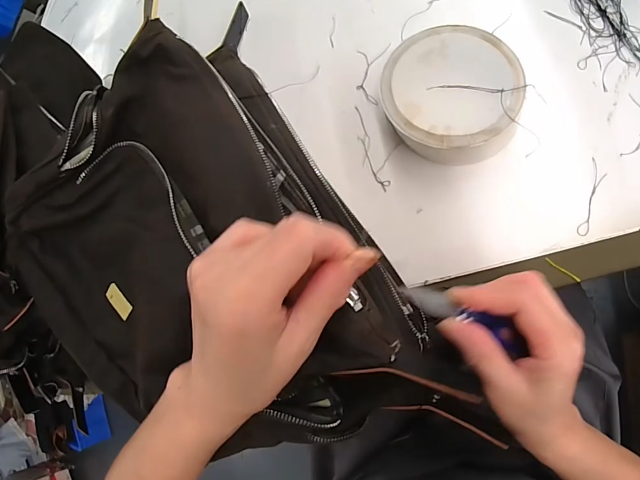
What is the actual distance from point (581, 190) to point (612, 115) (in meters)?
0.065

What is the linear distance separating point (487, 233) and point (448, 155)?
0.195 feet

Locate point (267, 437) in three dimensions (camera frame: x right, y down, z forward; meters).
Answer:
(-0.044, 0.143, 0.262)

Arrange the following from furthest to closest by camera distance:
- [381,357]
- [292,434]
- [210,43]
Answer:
[210,43]
[292,434]
[381,357]

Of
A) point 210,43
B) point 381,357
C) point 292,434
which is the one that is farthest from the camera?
point 210,43

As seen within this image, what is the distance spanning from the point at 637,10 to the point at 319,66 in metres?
0.273

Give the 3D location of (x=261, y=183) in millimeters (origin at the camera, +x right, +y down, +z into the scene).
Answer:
(-37, -36, 245)

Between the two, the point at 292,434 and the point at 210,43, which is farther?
the point at 210,43

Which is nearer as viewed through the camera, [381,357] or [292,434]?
[381,357]

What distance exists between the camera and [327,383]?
0.255 meters

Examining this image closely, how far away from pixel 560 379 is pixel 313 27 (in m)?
0.325

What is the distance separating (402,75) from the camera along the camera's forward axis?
0.234 m

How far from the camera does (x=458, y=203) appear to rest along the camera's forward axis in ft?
0.822

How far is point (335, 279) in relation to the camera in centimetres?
18.1

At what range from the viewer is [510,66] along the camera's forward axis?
207 millimetres

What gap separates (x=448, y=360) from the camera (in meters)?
0.233

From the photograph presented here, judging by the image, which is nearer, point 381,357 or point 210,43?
point 381,357

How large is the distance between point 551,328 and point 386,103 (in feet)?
0.546

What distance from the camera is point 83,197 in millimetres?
269

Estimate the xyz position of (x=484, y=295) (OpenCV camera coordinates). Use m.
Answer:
(0.088, 0.029, 0.196)

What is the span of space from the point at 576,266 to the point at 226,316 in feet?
0.707

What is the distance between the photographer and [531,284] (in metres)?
0.195

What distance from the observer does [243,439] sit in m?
0.246
